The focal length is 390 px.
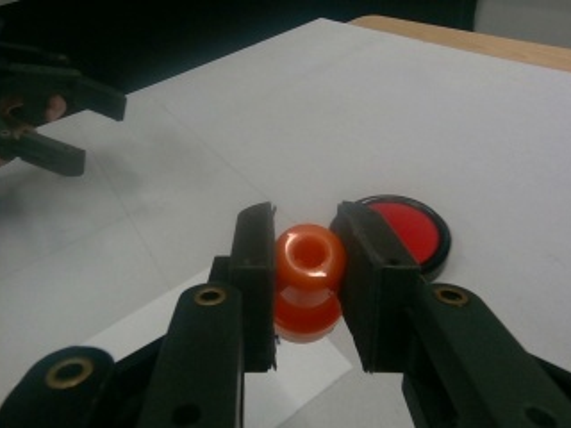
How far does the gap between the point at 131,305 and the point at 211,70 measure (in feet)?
1.182

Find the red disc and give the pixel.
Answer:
(404, 227)

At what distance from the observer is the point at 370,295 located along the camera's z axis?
7.8cm

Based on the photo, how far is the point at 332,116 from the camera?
36.6 centimetres

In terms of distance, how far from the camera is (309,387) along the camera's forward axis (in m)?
0.179

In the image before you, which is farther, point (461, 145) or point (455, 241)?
point (461, 145)

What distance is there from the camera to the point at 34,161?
24.3 centimetres

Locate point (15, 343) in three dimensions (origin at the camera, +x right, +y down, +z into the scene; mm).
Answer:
(-162, 78, 224)

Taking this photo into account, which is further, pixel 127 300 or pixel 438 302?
pixel 127 300

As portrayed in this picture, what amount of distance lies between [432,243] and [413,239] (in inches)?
0.41

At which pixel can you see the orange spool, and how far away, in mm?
(309, 279), 92 mm

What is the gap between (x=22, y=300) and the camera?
250 mm

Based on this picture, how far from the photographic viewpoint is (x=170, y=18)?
59.2 cm

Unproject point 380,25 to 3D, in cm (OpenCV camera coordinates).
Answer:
(13.9, -27.4, 56.8)

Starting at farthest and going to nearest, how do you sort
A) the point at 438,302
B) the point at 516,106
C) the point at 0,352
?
the point at 516,106
the point at 0,352
the point at 438,302

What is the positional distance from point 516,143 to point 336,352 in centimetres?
21.3

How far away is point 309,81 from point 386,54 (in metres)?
0.100

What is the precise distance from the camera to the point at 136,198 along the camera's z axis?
31.6cm

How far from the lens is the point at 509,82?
1.178 ft
